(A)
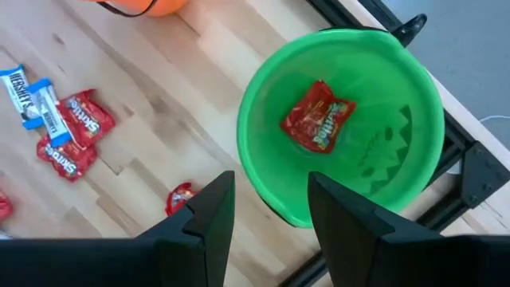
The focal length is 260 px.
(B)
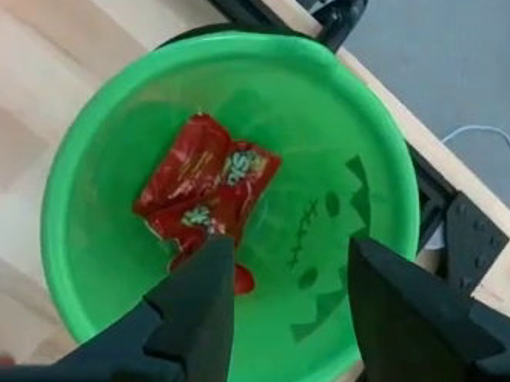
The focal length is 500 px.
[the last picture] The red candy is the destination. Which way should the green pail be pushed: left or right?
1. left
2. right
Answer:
1.
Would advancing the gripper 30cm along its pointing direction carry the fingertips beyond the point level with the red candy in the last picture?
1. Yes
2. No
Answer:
1.
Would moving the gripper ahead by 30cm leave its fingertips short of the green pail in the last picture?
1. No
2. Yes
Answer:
1.
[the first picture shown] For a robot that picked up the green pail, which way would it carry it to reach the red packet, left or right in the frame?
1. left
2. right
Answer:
1.
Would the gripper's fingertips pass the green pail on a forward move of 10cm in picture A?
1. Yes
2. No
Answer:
2.
